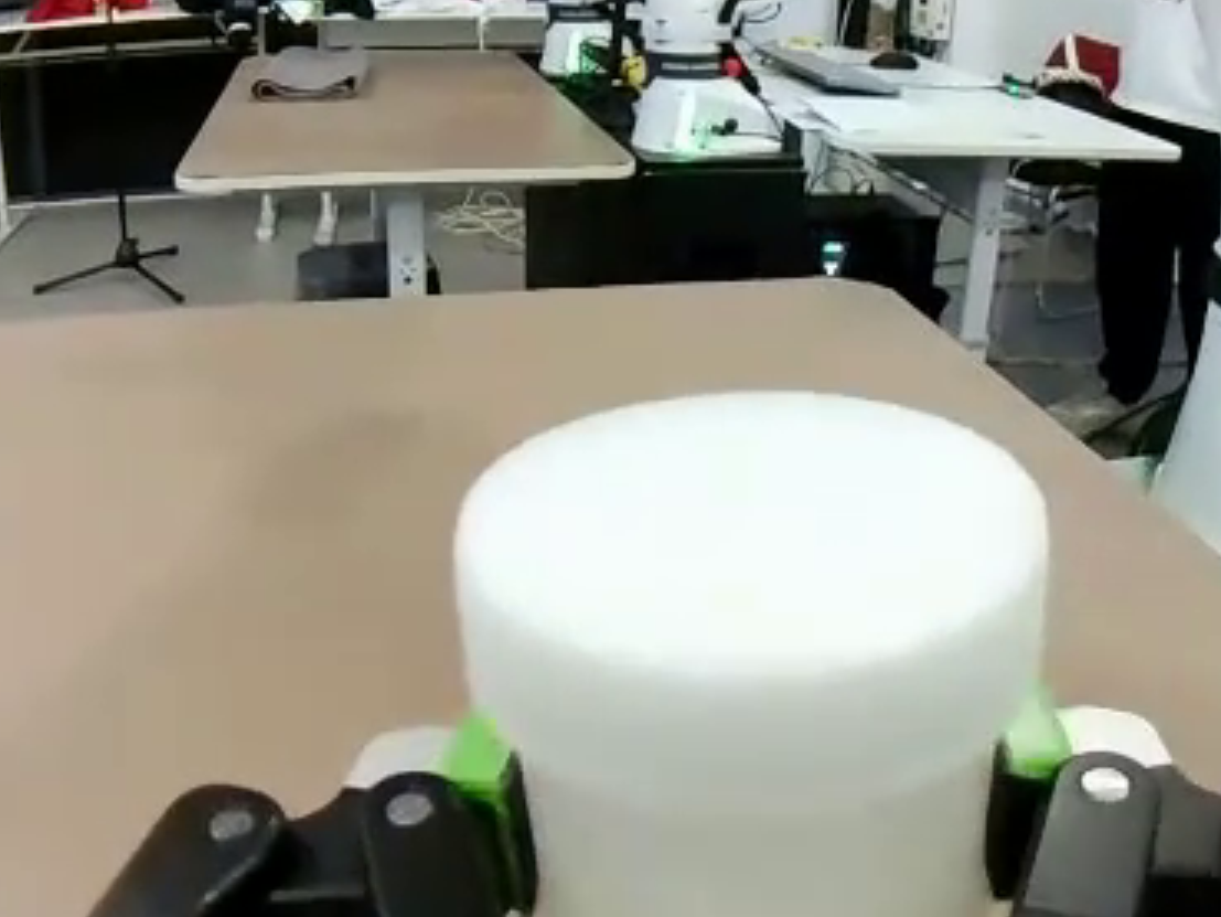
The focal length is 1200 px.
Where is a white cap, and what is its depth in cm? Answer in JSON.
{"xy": [749, 600], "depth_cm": 10.6}
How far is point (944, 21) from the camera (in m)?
4.64
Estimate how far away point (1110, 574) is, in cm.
42.0
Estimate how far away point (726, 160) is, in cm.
167.3
